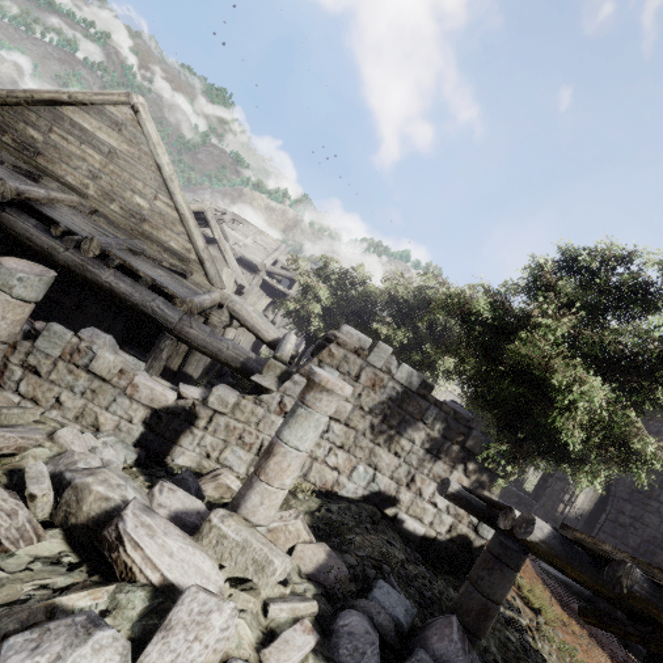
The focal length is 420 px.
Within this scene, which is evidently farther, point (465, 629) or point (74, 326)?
point (74, 326)

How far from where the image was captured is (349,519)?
694 cm

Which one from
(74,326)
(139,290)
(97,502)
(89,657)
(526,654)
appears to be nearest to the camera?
(89,657)

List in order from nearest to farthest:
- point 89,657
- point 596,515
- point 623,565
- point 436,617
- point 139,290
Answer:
point 89,657, point 623,565, point 436,617, point 139,290, point 596,515

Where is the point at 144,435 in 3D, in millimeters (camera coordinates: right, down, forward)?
(-3167, 1804, 7218)

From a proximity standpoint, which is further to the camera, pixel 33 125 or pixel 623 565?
pixel 33 125

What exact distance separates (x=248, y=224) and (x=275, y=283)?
18.6ft

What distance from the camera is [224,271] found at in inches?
671

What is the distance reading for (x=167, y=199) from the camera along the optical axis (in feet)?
38.3

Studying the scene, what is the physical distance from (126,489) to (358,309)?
1805 centimetres

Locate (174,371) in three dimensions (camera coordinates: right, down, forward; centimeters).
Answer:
(-417, 112, 1141)

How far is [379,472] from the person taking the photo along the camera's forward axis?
7924 mm

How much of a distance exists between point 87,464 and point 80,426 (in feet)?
5.61

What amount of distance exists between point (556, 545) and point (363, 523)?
3.57m

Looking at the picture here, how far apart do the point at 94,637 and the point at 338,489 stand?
527 centimetres

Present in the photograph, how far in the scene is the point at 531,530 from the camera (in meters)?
4.21

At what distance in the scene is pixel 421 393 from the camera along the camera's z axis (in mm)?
8056

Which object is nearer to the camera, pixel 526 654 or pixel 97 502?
pixel 97 502

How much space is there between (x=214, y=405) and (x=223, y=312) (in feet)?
16.0

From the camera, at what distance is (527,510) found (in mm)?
17842

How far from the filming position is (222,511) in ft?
15.2

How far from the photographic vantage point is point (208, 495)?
6541 millimetres

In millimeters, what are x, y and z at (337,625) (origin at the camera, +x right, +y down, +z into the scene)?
(68, 3092, 4211)
